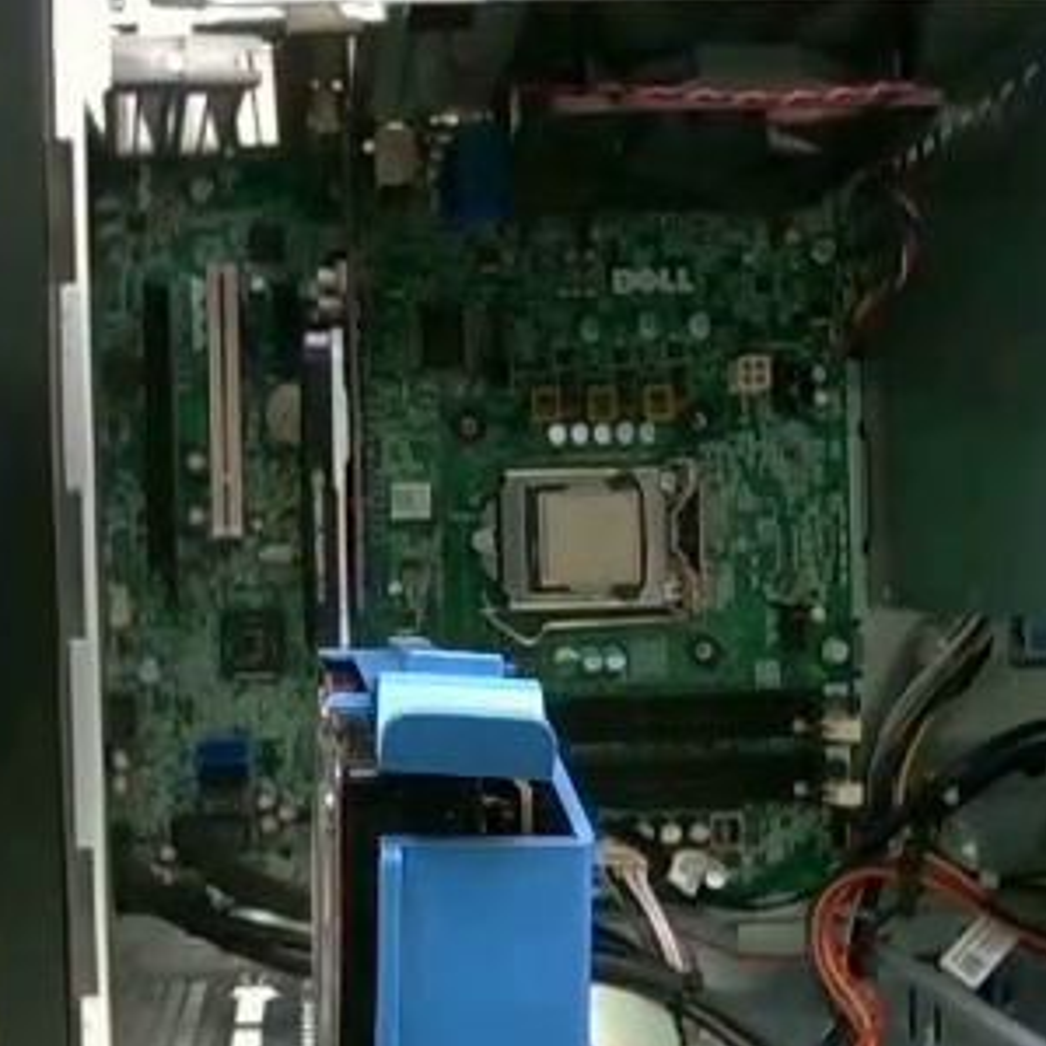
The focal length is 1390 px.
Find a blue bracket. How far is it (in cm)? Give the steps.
Pixel: (481, 911)
Endpoints: (380, 888), (592, 864)
Apparent size = sqrt((592 - 380)**2 + (888 - 864)**2) = 213 px
Actual size ~ 1.9 cm
Distance = focal length * actual size / apparent size = 1390 * 1.9 / 213 = 12.4 cm
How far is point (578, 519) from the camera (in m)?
0.443
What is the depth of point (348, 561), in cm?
37.6
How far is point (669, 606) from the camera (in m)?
0.445
